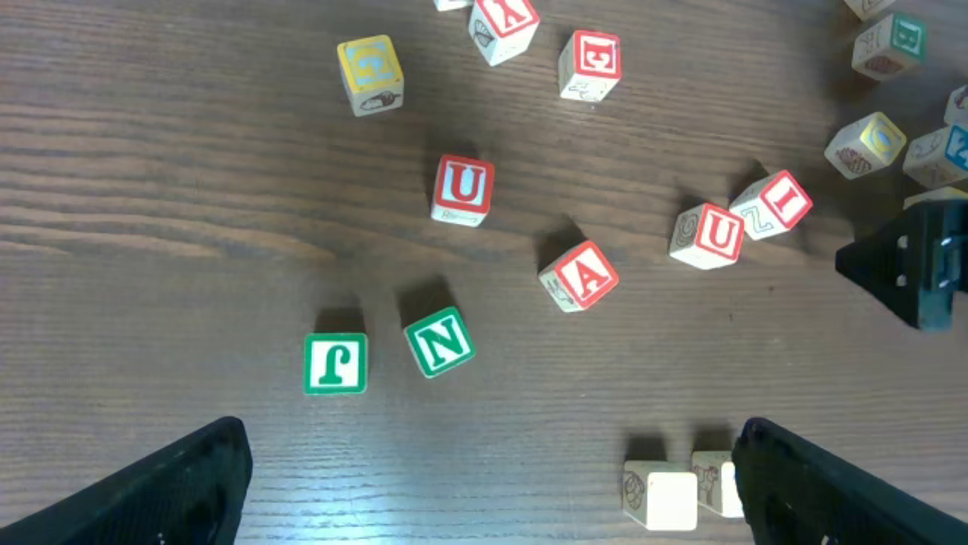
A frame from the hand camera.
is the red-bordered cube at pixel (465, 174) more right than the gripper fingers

no

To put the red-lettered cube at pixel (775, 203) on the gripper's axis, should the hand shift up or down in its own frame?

down

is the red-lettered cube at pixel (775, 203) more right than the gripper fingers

yes

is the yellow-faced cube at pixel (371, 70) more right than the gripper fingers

no

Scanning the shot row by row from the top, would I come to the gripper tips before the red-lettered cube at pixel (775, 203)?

no

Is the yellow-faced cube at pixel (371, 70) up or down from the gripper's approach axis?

up

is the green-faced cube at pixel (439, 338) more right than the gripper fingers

no

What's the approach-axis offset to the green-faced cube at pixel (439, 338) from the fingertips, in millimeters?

145 mm

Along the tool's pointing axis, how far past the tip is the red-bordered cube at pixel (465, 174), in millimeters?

197 mm

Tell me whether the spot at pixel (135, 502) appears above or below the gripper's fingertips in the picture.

below

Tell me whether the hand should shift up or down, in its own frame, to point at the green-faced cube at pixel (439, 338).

down

